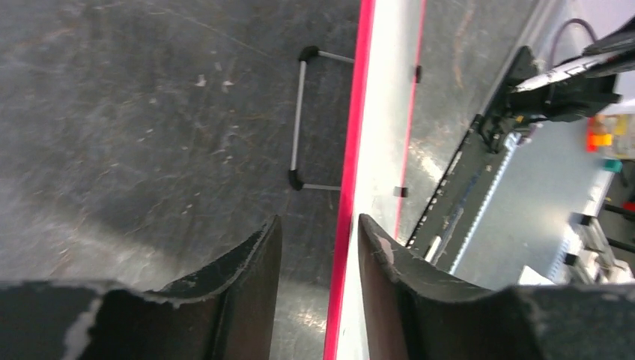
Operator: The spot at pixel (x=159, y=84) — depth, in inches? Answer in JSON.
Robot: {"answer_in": 11.2}
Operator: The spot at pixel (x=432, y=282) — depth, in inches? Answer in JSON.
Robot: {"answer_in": 2.9}
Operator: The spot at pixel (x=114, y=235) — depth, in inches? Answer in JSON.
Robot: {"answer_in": 11.0}
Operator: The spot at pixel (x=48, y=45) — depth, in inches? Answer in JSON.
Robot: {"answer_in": 9.5}
